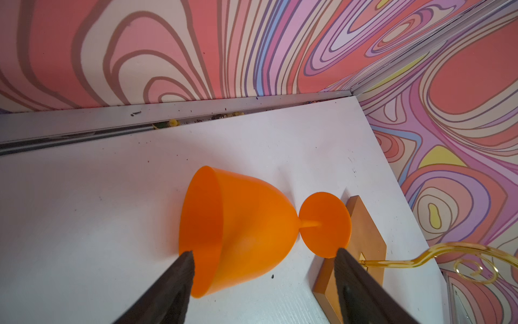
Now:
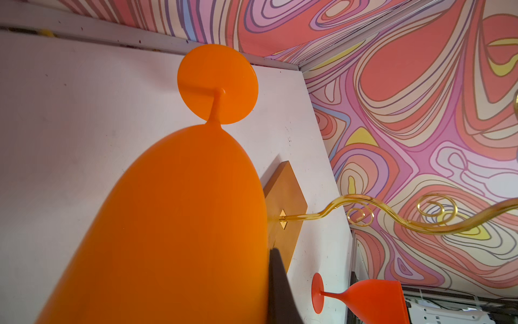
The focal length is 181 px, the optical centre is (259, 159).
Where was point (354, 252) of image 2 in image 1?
[452, 302]
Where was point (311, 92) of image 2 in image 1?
[367, 114]
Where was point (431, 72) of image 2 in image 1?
out of view
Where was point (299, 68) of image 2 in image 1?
[352, 92]
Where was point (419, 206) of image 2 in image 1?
out of view
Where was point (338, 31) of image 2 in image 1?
[396, 51]
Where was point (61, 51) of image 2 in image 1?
[183, 134]
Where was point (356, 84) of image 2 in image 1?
[424, 99]
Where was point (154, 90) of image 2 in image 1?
[239, 149]
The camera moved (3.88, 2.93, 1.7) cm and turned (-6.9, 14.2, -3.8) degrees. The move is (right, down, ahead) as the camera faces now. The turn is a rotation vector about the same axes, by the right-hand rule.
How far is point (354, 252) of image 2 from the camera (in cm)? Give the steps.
In image 1: (452, 302)
Lens distortion: small, but non-square pixels can throw off triangulation
Depth ≈ 78.1 cm
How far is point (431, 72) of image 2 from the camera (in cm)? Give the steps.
In image 1: out of view, so can't triangulate
Depth ≈ 58.3 cm
